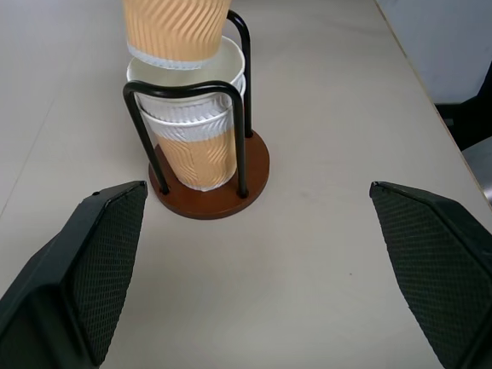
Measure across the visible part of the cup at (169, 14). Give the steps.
Real size ≈ 4.9 cm
Edges: (124, 14), (226, 14)
Apparent size = 226 - 124 = 102 px
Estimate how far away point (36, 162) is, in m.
0.308
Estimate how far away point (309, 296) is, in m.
0.219
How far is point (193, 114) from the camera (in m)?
0.183
